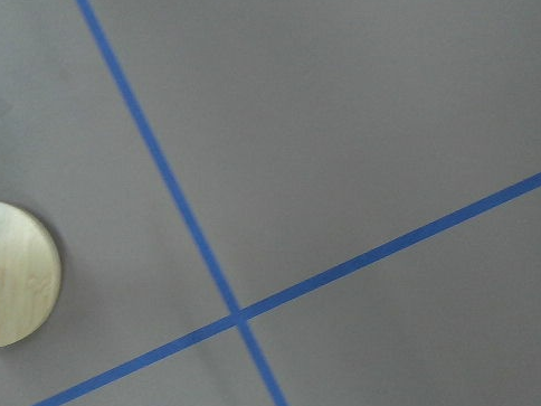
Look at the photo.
Please tell me the depth of pixel (266, 393) as seen from the camera.
425 millimetres.
If I'm looking through this camera, how far away is pixel (341, 255)?
417 millimetres.
what is distance of pixel (321, 303) to the camera
419 millimetres.
Estimate the camera's range to pixel (245, 286).
425 millimetres.
How far away from the viewer does pixel (334, 247) sit?
417 millimetres.
Along the viewing direction, how far away is pixel (376, 300)?
415 millimetres.
Work out how far pixel (159, 167) is from the camera's viewpoint.
428 millimetres.
